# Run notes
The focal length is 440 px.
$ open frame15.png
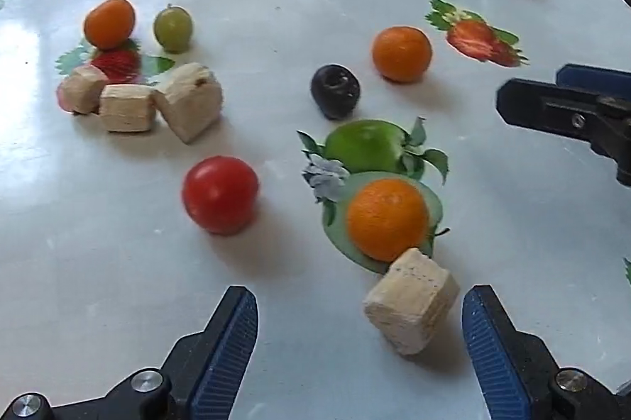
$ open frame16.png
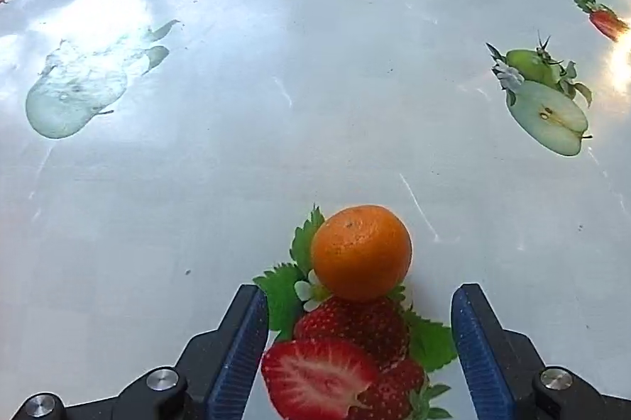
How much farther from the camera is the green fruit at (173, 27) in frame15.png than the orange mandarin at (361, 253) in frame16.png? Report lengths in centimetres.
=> 9.1 centimetres
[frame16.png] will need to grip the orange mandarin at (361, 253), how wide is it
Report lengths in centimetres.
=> 3.5 centimetres
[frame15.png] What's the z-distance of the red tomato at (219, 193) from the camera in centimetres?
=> 16.5 centimetres
